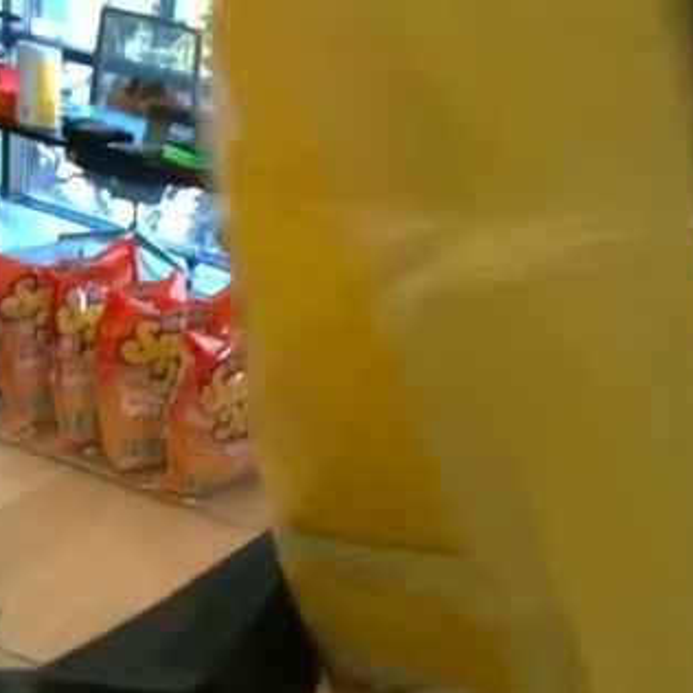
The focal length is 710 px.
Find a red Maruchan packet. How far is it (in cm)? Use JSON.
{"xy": [139, 343], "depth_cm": 44.4}
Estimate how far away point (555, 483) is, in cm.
5.4
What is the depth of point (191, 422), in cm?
43.6
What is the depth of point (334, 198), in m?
0.057
